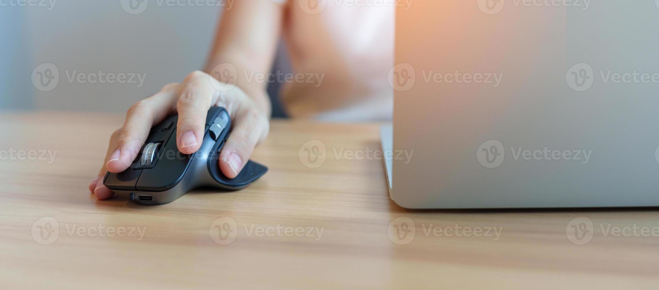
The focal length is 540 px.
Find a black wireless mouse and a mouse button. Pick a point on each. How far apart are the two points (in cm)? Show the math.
Black wireless mouse: pixel (178, 166), depth: about 30.5 cm
Mouse button: pixel (165, 169), depth: about 30.2 cm
Difference in the image plane: about 0.6 cm
Depth difference = 30.5 - 30.2 = 0.3 cm
Distance = sqrt(difference in the image plane^2 + depth difference^2) = sqrt(0.6^2 + 0.3^2) = 0.7 cm
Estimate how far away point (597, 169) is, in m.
0.279
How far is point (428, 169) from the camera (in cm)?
28.0
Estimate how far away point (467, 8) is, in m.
0.267
